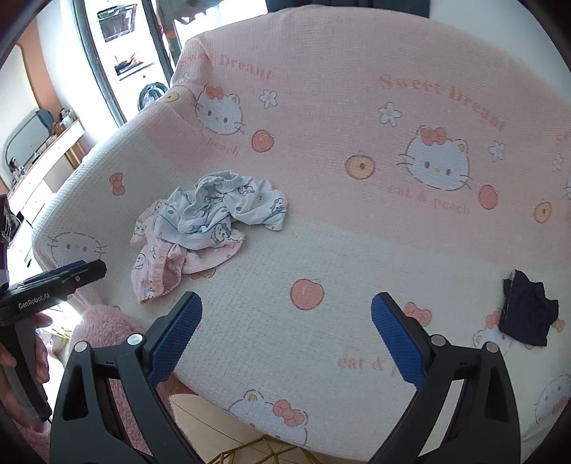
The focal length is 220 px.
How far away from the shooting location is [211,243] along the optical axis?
1.358 feet

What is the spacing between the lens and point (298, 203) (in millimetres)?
477

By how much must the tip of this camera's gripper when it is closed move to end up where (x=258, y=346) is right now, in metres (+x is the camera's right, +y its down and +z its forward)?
(-0.043, 0.139, 0.178)

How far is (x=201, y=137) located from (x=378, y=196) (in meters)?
0.499

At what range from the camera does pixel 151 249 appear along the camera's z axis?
36.5cm

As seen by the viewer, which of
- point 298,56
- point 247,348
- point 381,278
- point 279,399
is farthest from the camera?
point 298,56

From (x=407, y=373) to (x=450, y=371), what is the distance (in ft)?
0.068

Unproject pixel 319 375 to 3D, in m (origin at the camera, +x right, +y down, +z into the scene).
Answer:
(0.050, 0.208, 0.272)

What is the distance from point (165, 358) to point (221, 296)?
1.015ft

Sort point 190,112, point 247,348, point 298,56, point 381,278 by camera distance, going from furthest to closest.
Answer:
point 190,112
point 298,56
point 381,278
point 247,348

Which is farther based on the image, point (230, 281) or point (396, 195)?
point (396, 195)

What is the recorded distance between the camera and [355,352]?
0.940ft

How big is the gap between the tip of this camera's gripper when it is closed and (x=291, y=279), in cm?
24.9

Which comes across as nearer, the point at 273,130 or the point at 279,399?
the point at 279,399

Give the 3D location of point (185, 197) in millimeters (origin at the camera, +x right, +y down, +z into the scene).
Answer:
(-213, -76, 432)

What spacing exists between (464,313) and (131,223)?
2.396ft

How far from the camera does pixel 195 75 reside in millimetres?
490

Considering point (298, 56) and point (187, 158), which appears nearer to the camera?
point (298, 56)

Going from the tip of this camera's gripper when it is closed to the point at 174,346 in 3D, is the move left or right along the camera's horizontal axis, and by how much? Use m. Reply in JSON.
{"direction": "left", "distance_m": 0.049}

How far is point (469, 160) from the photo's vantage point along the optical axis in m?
0.374

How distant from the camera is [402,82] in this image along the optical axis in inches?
14.08

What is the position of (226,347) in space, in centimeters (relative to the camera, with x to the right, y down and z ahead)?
(-9.5, 18.1, 30.8)

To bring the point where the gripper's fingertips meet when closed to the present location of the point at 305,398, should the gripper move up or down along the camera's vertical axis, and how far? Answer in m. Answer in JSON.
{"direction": "down", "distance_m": 0.201}

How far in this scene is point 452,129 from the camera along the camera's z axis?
1.182 ft

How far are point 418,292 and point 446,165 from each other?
1.037ft

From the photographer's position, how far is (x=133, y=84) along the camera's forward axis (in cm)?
117.1

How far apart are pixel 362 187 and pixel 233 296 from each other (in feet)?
1.161
